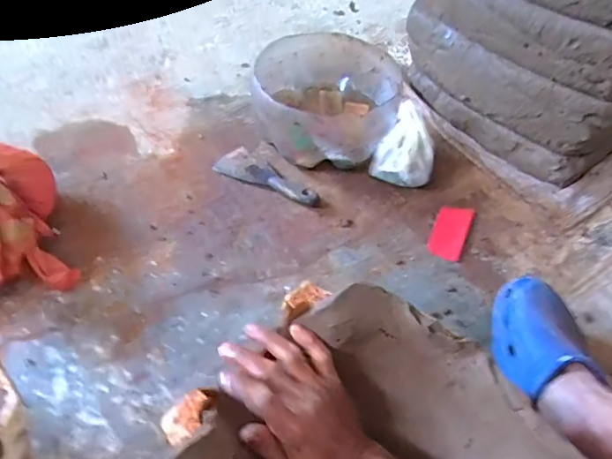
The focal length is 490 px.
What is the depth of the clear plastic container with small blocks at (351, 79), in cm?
83.8
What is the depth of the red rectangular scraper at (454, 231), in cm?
75.2
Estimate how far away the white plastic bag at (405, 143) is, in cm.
81.3
